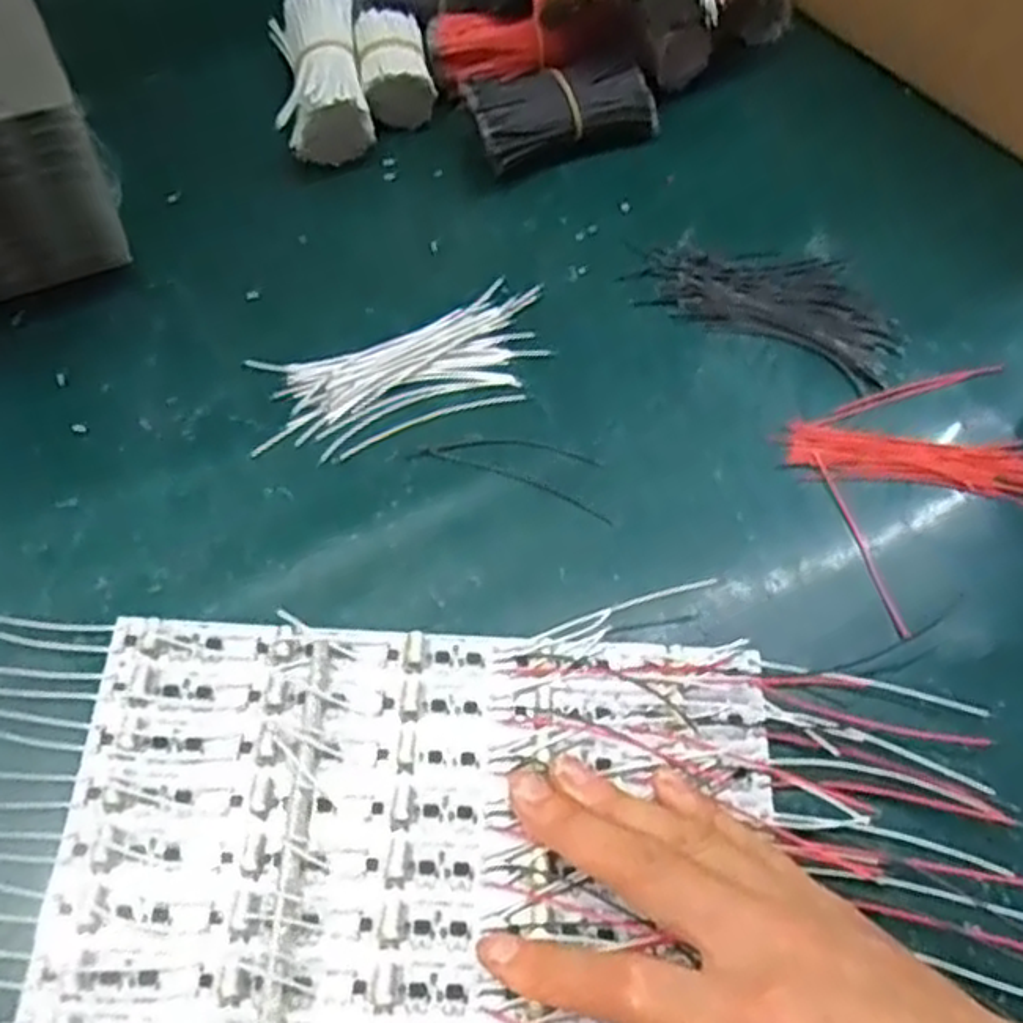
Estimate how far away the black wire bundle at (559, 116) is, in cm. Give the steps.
Edges: (477, 132), (650, 88)
Physical span ≈ 8.5 cm
Span in the image = √((650 - 477)² + (132 - 88)²) = 179 px
Focal length ≈ 1010 px
Depth = focal length × physical span / span in the image = 1010 × 8.5 / 179 = 48.0 cm
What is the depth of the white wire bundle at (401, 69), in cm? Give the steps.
Edges: (376, 9), (409, 130)
Physical span ≈ 6.1 cm
Span in the image = √((409 - 376)² + (130 - 9)²) = 125 px
Depth = focal length × physical span / span in the image = 1010 × 6.1 / 125 = 49.3 cm
